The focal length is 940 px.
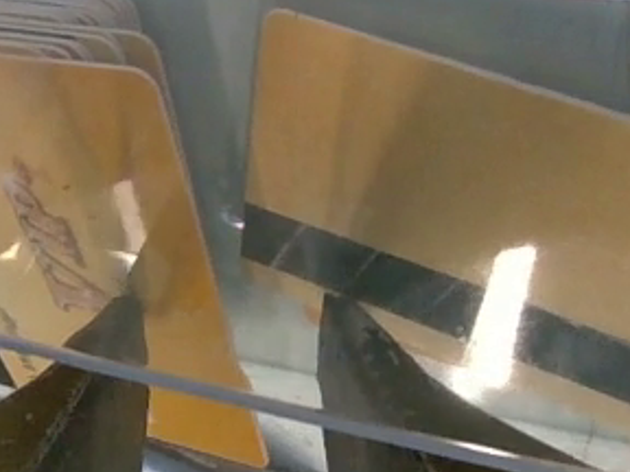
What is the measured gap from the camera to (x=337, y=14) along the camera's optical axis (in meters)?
0.12

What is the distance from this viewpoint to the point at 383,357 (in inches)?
4.65

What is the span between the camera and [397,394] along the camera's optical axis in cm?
10.4

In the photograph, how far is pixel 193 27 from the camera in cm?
12.9

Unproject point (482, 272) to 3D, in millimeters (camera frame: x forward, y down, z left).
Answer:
(132, 5, -23)

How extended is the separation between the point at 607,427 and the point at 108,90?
3.34 inches

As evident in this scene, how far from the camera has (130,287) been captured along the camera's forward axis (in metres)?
0.14

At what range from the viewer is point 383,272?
0.14 meters

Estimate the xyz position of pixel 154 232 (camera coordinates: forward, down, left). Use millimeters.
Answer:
(136, -1, 24)

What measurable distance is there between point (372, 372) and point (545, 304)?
0.03 metres

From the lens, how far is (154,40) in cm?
13.2

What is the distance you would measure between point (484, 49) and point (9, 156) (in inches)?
2.67

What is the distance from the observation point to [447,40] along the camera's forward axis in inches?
4.65

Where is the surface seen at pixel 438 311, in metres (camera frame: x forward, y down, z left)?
(0.138, 0.011, -0.017)

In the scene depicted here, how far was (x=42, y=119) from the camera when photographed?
12.8 cm
